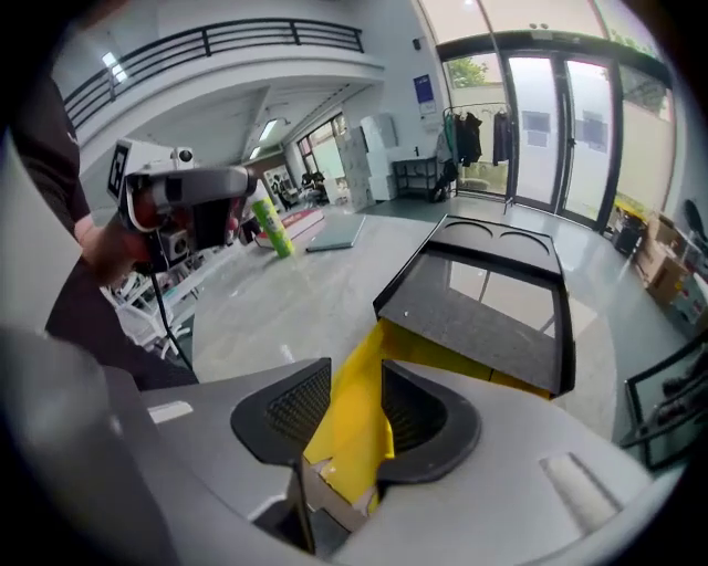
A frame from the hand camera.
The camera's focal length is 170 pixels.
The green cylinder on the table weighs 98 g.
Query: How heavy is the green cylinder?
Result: 98 g
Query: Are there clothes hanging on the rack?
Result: Yes, dark clothes are hanging on the rack.
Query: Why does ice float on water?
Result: Ice floats because it is less dense than liquid water.
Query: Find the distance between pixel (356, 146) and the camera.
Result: 9.4 ft
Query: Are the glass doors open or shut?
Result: Shut
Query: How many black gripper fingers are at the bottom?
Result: Two
